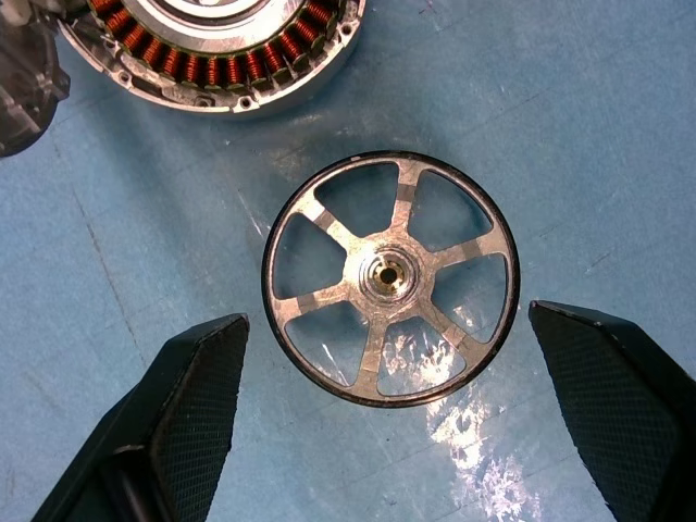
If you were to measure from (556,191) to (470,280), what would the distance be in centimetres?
4.4

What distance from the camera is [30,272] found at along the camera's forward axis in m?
0.157

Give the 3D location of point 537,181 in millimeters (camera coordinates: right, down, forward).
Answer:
(68, -30, 153)

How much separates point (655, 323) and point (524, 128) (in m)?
0.095

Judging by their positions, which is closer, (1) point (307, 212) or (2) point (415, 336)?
(1) point (307, 212)

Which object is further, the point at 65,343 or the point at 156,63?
the point at 65,343

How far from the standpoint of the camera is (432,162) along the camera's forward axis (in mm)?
138

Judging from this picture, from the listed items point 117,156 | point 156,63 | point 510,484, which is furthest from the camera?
point 510,484

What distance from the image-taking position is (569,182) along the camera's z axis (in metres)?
0.153

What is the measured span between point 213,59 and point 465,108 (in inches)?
3.23

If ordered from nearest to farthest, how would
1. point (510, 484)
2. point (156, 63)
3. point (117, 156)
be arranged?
point (156, 63) < point (117, 156) < point (510, 484)

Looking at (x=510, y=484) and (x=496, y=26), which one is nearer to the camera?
(x=496, y=26)

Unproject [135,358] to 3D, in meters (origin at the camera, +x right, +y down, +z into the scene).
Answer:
(-0.083, 0.036, 0.168)

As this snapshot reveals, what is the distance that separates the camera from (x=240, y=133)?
148mm

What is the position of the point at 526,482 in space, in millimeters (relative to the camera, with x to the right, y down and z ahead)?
(80, 96, 190)

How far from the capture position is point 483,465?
187 millimetres

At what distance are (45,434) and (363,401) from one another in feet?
0.451

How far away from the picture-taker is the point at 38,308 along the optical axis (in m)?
0.161

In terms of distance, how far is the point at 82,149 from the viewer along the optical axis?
0.148 meters

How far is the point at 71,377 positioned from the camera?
169mm

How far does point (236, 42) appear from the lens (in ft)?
0.382

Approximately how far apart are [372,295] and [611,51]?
0.375 feet

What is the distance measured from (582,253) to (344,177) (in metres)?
0.094
